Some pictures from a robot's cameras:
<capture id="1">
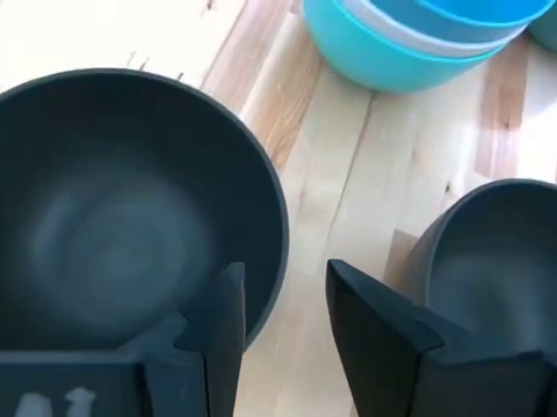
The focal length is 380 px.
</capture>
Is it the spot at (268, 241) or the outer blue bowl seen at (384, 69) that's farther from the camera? the outer blue bowl seen at (384, 69)
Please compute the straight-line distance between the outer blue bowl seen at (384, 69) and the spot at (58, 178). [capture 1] 205 mm
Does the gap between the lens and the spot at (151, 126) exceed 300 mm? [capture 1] no
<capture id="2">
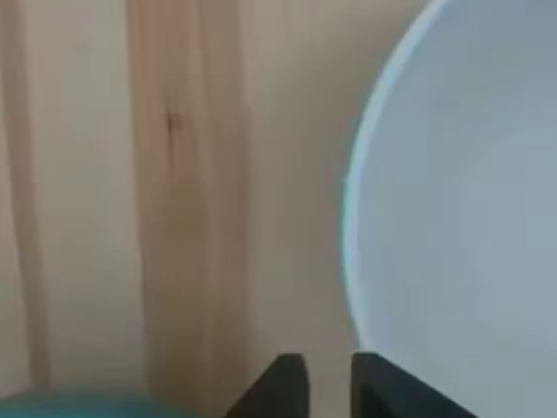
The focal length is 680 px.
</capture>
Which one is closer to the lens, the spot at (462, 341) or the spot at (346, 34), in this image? the spot at (462, 341)
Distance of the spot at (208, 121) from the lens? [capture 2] 230 mm
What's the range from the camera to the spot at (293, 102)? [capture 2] 230 mm
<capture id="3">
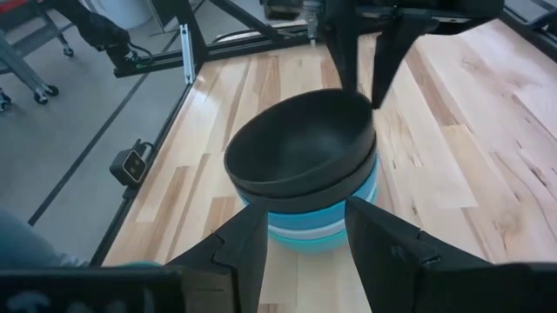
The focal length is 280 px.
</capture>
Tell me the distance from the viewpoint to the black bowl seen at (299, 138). 314 mm
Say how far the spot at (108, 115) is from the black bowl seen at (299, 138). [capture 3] 2551 mm
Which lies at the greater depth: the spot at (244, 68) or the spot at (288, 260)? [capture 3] the spot at (244, 68)
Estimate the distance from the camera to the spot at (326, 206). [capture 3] 231 mm
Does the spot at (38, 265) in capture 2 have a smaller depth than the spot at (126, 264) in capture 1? no
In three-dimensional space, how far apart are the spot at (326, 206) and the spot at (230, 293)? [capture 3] 184 mm
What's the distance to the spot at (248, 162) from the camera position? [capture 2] 232 mm
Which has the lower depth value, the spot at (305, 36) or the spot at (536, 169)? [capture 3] the spot at (536, 169)
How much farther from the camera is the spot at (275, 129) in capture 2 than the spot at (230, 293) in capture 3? 177 mm
